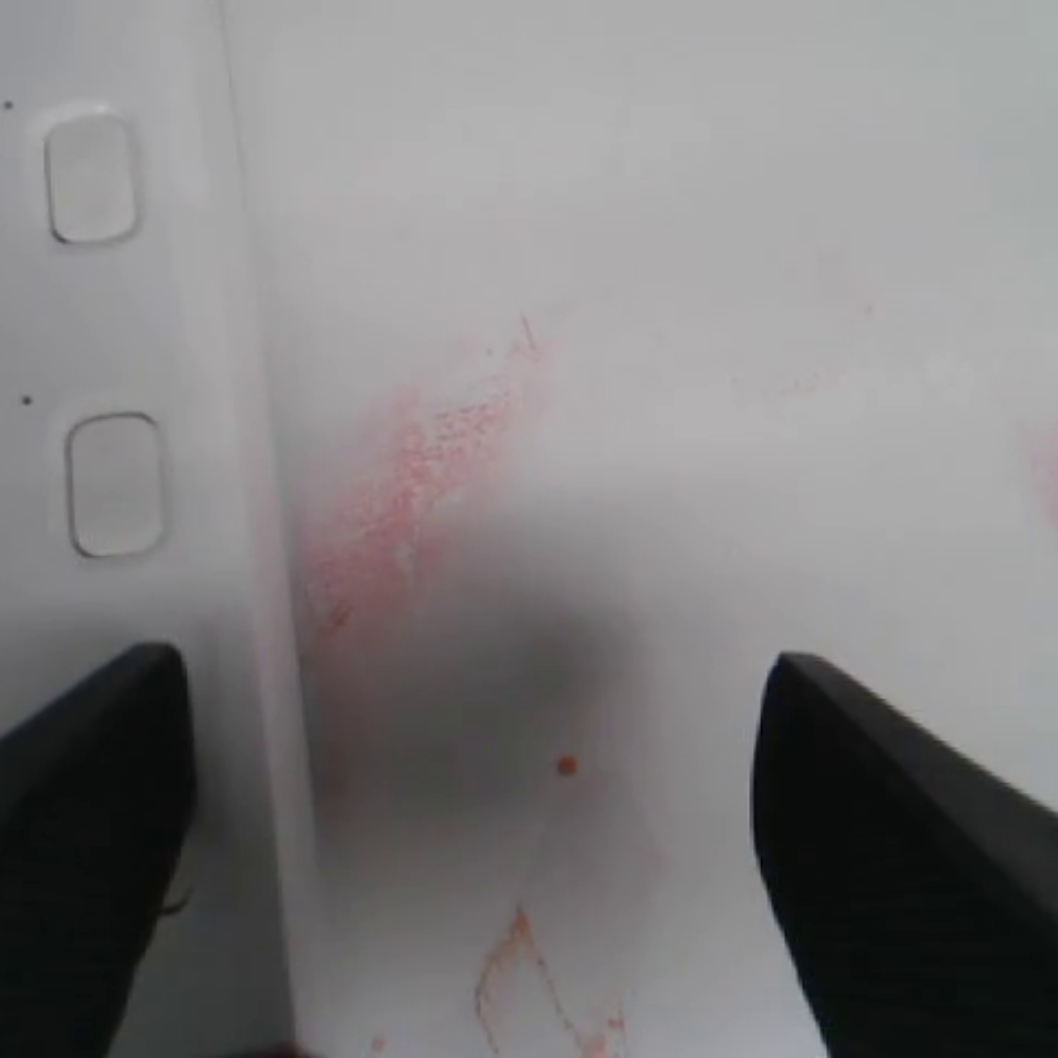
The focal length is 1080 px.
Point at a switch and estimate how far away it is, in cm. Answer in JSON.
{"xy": [113, 450], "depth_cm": 13.1}
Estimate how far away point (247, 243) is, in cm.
16.2
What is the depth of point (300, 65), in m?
0.172
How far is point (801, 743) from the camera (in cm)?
10.8
